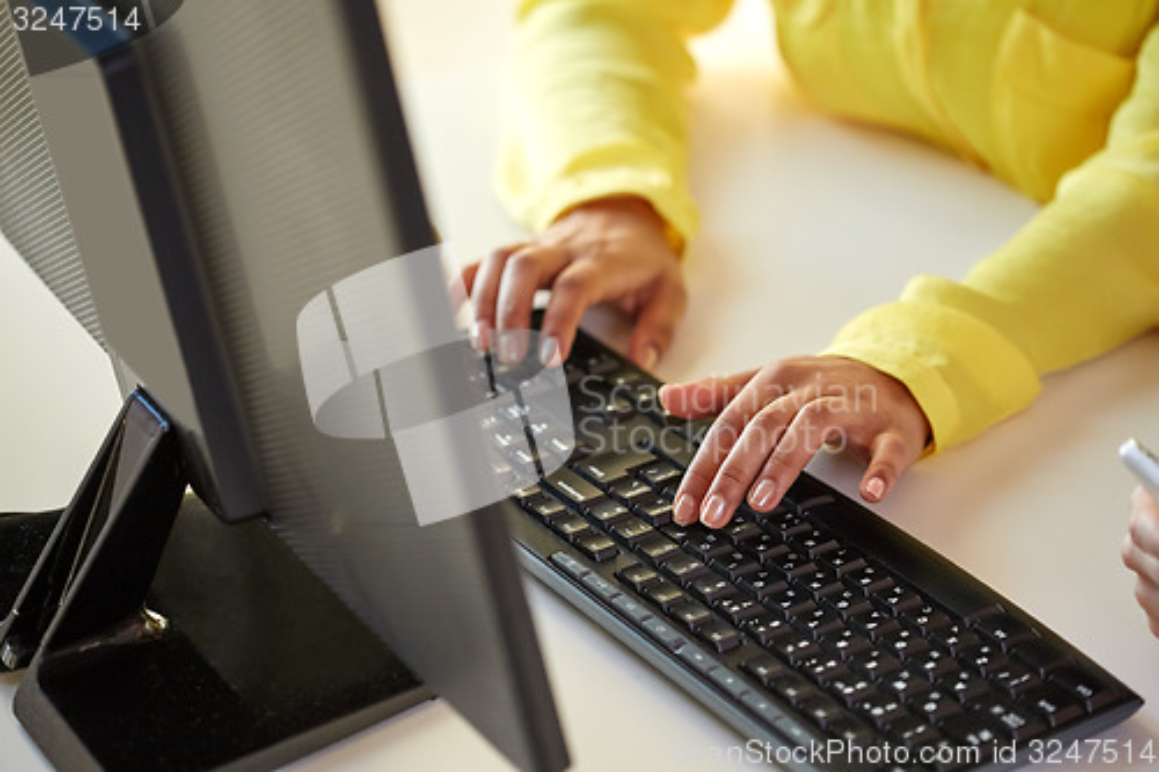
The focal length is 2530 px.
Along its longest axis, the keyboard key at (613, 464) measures 2.6 centimetres.
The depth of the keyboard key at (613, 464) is 84.6 centimetres.
